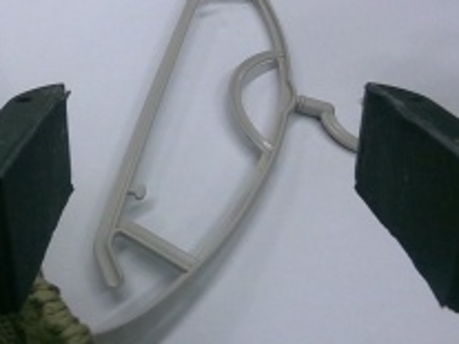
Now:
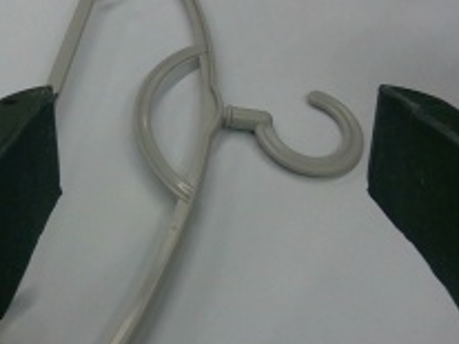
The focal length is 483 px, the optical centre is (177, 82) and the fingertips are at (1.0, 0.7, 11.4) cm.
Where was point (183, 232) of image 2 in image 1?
[267, 174]
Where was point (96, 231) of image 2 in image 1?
[199, 168]
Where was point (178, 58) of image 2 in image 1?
[260, 58]
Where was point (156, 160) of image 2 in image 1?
[245, 124]
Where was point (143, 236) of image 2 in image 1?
[235, 175]
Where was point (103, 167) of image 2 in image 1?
[203, 127]
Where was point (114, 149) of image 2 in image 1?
[210, 115]
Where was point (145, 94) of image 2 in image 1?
[235, 79]
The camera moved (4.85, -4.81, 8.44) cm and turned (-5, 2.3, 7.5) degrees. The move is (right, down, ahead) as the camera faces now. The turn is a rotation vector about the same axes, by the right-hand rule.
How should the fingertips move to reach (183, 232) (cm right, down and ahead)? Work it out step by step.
Match in image 1: (267, 174)
Lens distortion: small
Without the rotation = (267, 174) rotated by (5, -2.3, -7.5) degrees = (254, 120)
Parallax in y = 120 - 232 = -112 px
Pixels from centre = 120 - 82 = 38 px
Depth = (focal length * move down - pixels from centre * move ahead) / parallax = (483 * (-4.81) - 38 * 8.44) / (-112) = (-2323.23 - 320.72) / (-112) = -2643.95 / (-112) = 23.6 cm
Right of the camera = (x - centre x) * depth / focal length = (183 - 177) * 23.6 / 483 = 0.3 cm
Down from the camera = (y - centre y) * depth / focal length = (232 - 82) * 23.6 / 483 = 7.3 cm
Offset = (right, down, depth) - fingertips = (0.3, 7.3, 23.6) - (1.0, 0.7, 11.4) = (-0.7, 6.6, 12.2) cm
If I closed now, would that point be between the fingertips? no
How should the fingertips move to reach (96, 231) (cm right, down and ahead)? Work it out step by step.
Match in image 1: (199, 168)
Lens distortion: small
Without the rotation = (199, 168) rotated by (5, -2.3, -7.5) degrees = (188, 123)
Parallax in y = 123 - 231 = -108 px
Pixels from centre = 123 - 82 = 41 px
Depth = (focal length * move down - pixels from centre * move ahead) / parallax = (483 * (-4.81) - 41 * 8.44) / (-108) = (-2323.23 - 346.04) / (-108) = -2669.27 / (-108) = 24.7 cm
Right of the camera = (x - centre x) * depth / focal length = (96 - 177) * 24.7 / 483 = -4.1 cm
Down from the camera = (y - centre y) * depth / focal length = (231 - 82) * 24.7 / 483 = 7.6 cm
Offset = (right, down, depth) - fingertips = (-4.1, 7.6, 24.7) - (1.0, 0.7, 11.4) = (-5.1, 6.9, 13.3) cm
If I closed now, would that point be between the fingertips? no
